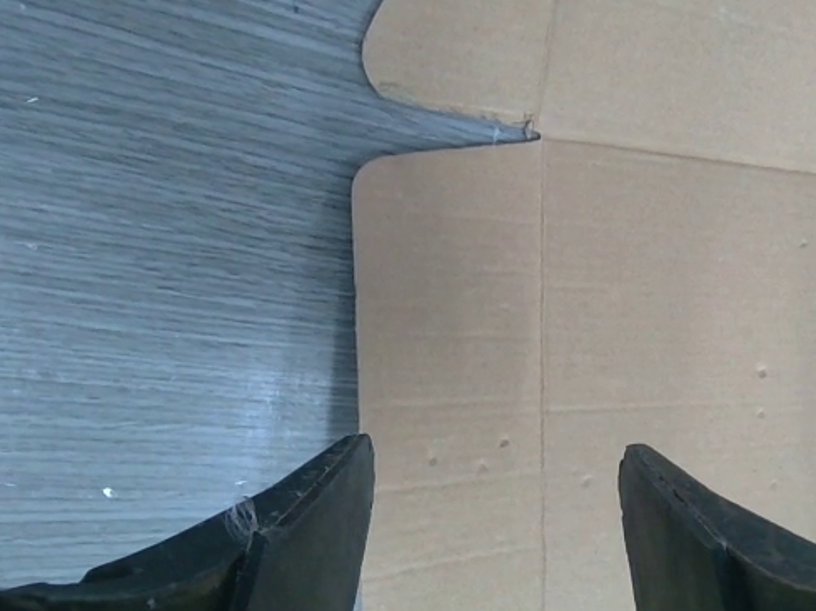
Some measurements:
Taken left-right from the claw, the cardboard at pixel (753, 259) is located 9.3 centimetres to the right.
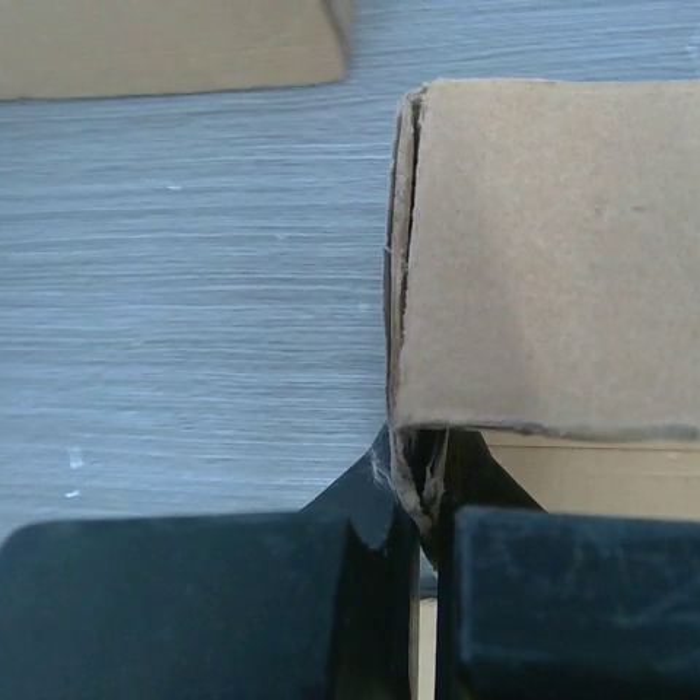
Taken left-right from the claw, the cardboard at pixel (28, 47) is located 19.4 centimetres to the left.
